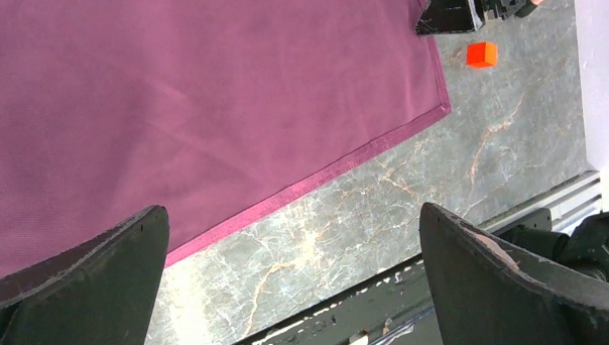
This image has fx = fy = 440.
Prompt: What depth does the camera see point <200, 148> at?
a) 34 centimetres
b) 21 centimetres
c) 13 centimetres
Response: a)

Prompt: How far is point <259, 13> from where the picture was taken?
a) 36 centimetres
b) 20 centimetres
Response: a)

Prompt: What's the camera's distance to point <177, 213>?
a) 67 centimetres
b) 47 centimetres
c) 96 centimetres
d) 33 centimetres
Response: d)

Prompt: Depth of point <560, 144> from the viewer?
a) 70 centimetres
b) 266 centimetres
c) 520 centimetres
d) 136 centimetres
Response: a)

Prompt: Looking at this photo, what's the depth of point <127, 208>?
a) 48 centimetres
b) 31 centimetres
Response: b)

